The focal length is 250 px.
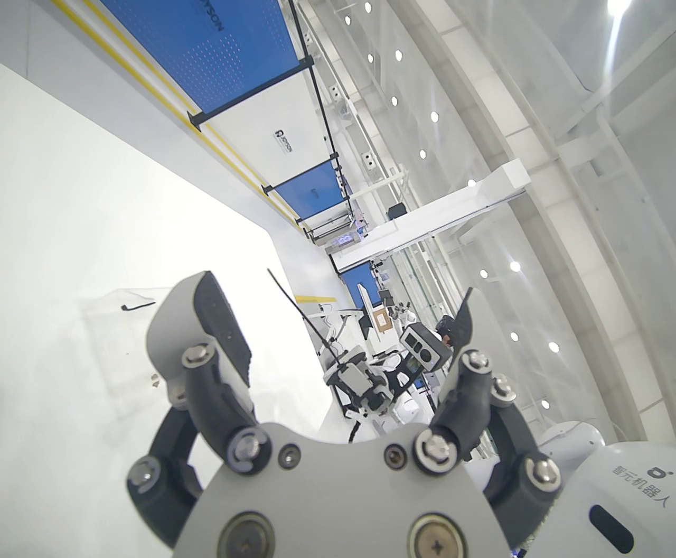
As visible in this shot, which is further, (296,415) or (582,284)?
(582,284)

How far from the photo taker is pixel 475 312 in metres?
0.11

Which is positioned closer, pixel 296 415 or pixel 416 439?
pixel 416 439

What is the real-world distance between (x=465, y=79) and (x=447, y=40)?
93.4 cm

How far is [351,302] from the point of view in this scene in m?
5.68

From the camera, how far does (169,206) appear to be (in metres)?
0.42

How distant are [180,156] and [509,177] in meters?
5.02

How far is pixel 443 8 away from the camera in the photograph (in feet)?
15.71

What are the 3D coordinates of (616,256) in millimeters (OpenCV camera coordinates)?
(5169, -428, 4411)

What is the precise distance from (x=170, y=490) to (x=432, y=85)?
7154 mm

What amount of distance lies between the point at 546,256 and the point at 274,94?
5537 mm

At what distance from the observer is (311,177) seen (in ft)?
11.30

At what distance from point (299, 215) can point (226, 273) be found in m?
3.96

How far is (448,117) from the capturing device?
5444mm

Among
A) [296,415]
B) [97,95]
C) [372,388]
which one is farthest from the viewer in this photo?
[97,95]

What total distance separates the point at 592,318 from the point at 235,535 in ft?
21.61

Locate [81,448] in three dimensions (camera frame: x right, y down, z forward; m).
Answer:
(-0.215, 0.138, 0.187)

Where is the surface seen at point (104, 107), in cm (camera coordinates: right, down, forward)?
(-132.7, -95.3, 128.4)

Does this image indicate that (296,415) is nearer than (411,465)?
No

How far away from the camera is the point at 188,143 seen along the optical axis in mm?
2009

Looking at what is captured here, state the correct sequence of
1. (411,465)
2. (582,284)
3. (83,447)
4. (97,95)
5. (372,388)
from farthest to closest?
(582,284)
(97,95)
(372,388)
(83,447)
(411,465)

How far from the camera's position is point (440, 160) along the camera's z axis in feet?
20.45

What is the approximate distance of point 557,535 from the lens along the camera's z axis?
0.30 metres
